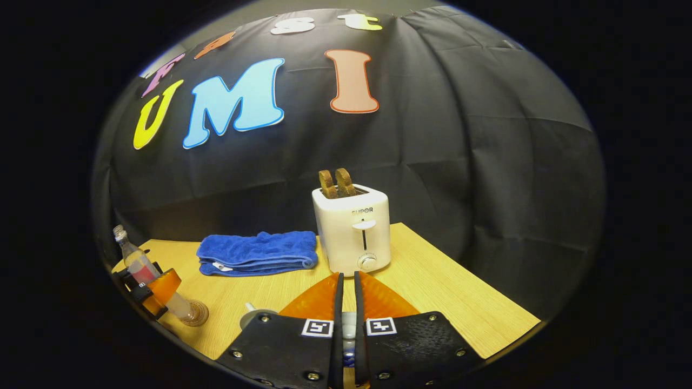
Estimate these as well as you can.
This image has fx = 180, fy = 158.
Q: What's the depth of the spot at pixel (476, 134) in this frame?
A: Approximately 14 inches.
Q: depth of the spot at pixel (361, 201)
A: Approximately 11 inches.
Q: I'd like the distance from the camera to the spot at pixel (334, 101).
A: Approximately 18 inches.
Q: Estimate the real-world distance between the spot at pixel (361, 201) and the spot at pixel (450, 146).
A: Approximately 15 inches.
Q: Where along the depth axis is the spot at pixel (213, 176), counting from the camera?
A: Approximately 15 inches.
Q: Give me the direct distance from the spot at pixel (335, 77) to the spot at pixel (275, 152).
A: Approximately 13 inches.
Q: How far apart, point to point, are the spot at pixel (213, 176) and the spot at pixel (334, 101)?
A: Approximately 18 inches.
